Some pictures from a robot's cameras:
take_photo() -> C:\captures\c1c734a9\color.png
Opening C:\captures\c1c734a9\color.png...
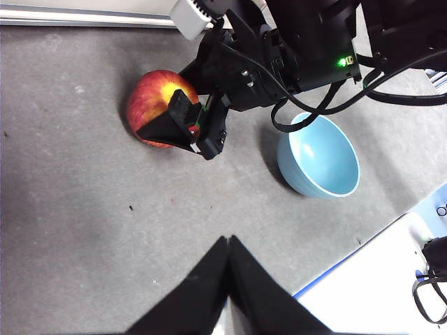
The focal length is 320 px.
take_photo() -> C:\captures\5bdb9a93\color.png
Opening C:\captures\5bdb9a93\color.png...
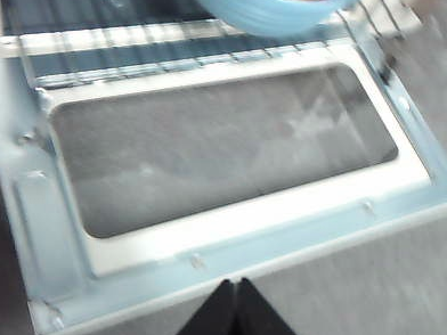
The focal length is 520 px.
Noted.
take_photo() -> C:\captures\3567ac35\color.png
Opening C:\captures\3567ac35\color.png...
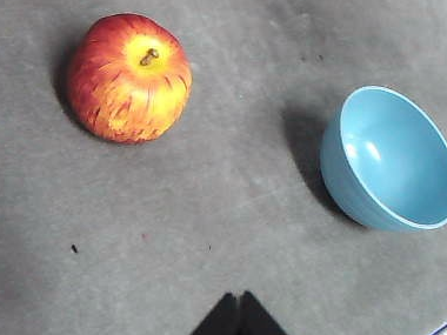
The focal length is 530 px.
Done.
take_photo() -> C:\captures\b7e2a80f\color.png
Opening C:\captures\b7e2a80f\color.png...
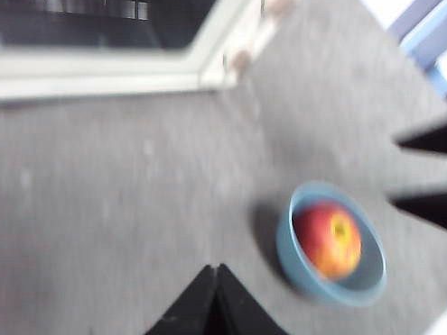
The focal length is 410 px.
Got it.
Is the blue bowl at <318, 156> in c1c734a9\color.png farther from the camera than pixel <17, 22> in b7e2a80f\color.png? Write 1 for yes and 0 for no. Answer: 1
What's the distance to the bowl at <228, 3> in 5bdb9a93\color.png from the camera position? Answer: 278 mm
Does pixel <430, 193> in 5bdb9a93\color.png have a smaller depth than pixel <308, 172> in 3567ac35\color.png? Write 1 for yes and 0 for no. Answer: 1
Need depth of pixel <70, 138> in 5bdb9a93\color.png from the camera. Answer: 348 mm
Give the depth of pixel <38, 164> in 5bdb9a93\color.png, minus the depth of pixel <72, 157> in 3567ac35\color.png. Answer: -49 mm
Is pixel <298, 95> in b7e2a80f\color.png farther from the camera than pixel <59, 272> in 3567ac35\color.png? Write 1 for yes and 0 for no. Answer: 1
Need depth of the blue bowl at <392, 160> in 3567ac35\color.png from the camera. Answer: 470 mm
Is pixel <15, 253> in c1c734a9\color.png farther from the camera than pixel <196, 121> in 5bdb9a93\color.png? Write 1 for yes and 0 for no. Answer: 0
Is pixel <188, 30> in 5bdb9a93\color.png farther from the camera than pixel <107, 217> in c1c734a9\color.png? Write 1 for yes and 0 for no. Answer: 1
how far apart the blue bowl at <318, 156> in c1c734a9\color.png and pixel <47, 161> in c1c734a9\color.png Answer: 352 mm
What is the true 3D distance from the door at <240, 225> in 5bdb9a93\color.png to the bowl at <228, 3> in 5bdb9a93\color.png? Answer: 125 mm
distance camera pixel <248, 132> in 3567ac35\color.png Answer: 419 mm
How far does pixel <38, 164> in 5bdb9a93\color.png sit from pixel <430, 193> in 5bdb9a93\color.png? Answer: 254 mm
